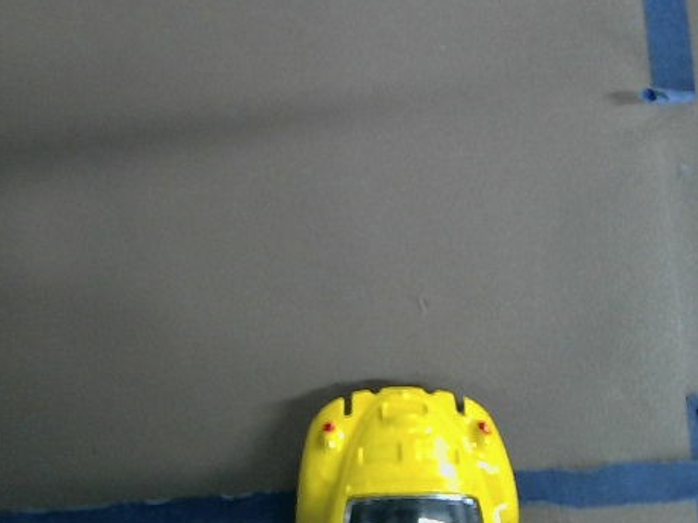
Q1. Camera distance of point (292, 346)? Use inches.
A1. I'd say 6.7 inches.

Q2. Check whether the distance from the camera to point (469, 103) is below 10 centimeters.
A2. no

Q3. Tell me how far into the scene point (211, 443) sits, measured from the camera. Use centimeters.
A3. 17.0 centimeters or so.

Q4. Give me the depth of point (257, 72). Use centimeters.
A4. 16.9 centimeters, roughly.

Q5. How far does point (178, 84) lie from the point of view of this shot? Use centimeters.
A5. Close to 16.9 centimeters.

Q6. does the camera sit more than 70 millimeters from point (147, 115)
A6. yes

